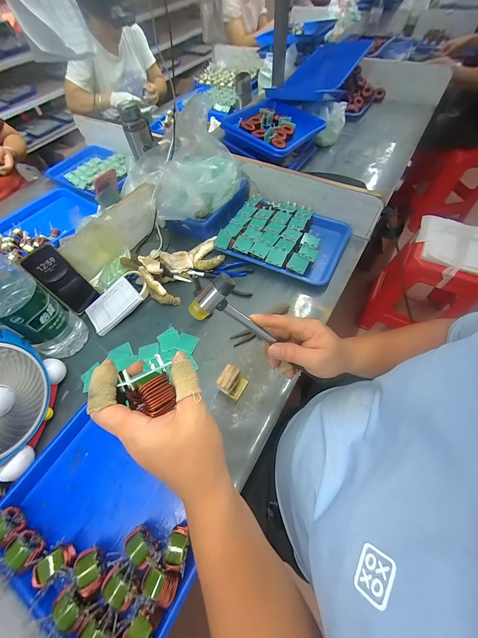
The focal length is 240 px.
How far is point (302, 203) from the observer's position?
2.396 ft

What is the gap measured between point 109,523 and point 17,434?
22.0 cm

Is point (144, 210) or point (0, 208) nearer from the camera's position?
point (144, 210)

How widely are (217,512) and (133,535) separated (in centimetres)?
25.2

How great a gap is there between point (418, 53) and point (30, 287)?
233.4 cm

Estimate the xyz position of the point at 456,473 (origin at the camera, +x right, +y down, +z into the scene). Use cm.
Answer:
(15.7, 11.2, 17.7)

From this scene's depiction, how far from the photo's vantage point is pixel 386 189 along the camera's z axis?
865 mm

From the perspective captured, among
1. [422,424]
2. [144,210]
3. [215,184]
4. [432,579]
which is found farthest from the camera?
[144,210]

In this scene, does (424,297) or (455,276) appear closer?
(455,276)

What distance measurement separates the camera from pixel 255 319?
312 millimetres

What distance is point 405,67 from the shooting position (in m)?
1.182

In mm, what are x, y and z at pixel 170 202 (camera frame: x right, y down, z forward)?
(-191, -325, 683)

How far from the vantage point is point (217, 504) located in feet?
0.737

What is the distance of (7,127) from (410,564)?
169.4 cm

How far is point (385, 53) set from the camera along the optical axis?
1.325 metres

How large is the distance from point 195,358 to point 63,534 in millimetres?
356

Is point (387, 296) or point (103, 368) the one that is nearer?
point (103, 368)

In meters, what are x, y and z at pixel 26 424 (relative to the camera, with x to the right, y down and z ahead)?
(-0.382, 0.189, 0.440)

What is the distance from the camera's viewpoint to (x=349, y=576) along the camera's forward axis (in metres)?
0.183

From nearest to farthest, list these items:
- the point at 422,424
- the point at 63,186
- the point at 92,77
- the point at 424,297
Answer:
the point at 422,424, the point at 63,186, the point at 92,77, the point at 424,297

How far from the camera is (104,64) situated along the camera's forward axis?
1.205 metres

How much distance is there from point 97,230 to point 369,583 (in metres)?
0.723

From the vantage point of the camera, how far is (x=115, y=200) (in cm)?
75.4
